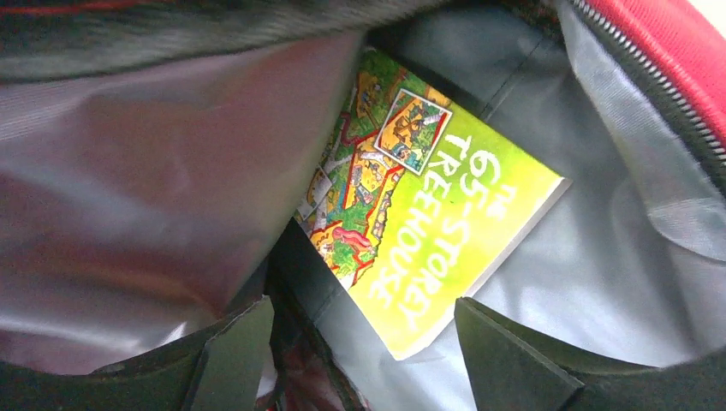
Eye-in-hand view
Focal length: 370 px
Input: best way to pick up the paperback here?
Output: Grip it across the closed covers so the pages don't fan open or bend.
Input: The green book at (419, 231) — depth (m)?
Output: 0.211
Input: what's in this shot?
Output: A lime-green book lies inside an open bag with a grey lining, with two black gripper fingers at the bottom edge.
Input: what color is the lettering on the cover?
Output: white, hand-drawn style
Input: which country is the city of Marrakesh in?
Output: Marrakesh is in Morocco.
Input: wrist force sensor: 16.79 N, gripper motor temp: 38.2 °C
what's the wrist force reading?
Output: The wrist force sensor reads 16.79 N.
